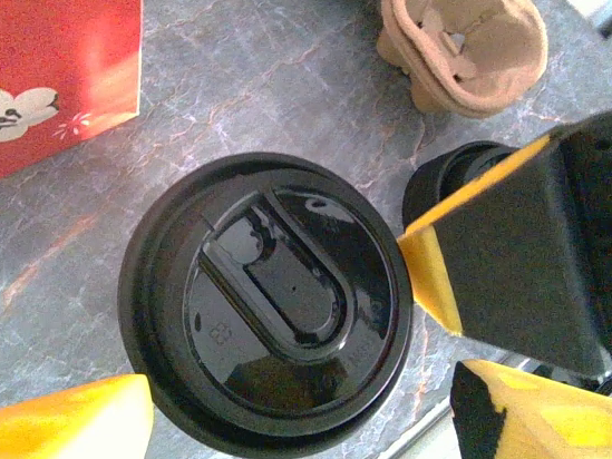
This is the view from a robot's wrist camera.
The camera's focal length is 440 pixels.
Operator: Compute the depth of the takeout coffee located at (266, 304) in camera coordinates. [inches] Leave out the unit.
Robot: 4.8
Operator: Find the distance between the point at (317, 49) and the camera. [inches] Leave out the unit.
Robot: 11.1
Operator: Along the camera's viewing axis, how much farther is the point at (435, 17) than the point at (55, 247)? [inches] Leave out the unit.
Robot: 4.1
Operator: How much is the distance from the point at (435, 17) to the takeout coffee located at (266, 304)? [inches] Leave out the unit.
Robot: 10.8
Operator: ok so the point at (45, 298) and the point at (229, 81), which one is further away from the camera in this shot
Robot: point at (229, 81)
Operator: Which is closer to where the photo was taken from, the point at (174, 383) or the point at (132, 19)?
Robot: point at (174, 383)
